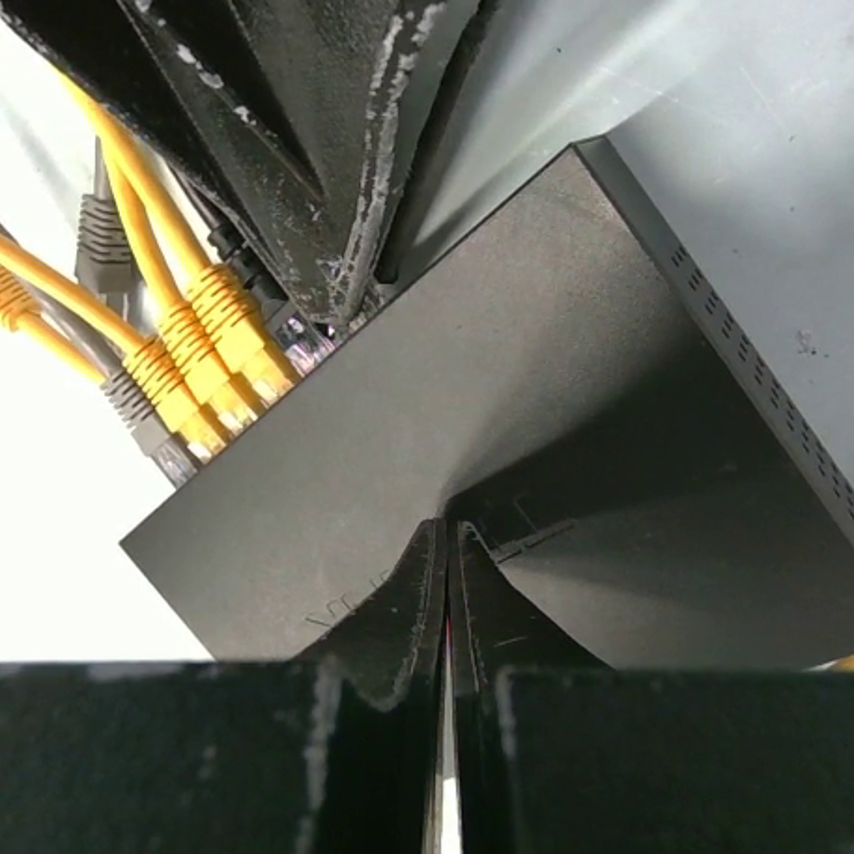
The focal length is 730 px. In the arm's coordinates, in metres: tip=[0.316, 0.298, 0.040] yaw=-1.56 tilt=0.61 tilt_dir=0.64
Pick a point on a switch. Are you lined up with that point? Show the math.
Switch: at (597, 449)
Going straight down, the gripper lands at: (497, 478)
Gap right in the picture ≈ 0.028 m
Gap up in the picture ≈ 0.023 m
Picture right, in the arm's axes = (cos(yaw), sin(yaw)) = (cos(-1.56), sin(-1.56)) = (0.011, -1.000)
Picture up, in the arm's axes = (-sin(yaw), cos(yaw)) = (1.000, 0.011)
Move = gap right * picture right + gap up * picture up = 0.028 * (0.011, -1.000) + 0.023 * (1.000, 0.011) = (0.023, -0.028) m
Target = tip + move = (0.316, 0.298) + (0.023, -0.028) = (0.339, 0.270) m
Length of the move = sqrt(0.023^2 + (-0.028)^2) = 0.036 m
Lined up (within 0.02 m)? 0.036 >= 0.02, so no
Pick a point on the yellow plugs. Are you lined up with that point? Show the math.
Yellow plugs: at (219, 333)
Going straight down, the gripper lands at: (497, 478)
Gap right in the picture ≈ -0.063 m
Gap up in the picture ≈ 0.034 m
Picture right, in the arm's axes = (cos(yaw), sin(yaw)) = (cos(-1.56), sin(-1.56)) = (0.011, -1.000)
Picture up, in the arm's axes = (-sin(yaw), cos(yaw)) = (1.000, 0.011)
Move = gap right * picture right + gap up * picture up = -0.063 * (0.011, -1.000) + 0.034 * (1.000, 0.011) = (0.033, 0.063) m
Target = tip + move = (0.316, 0.298) + (0.033, 0.063) = (0.349, 0.361) m
Length of the move = sqrt(0.033^2 + 0.063^2) = 0.071 m
Lined up (within 0.02 m)? 0.071 >= 0.02, so no
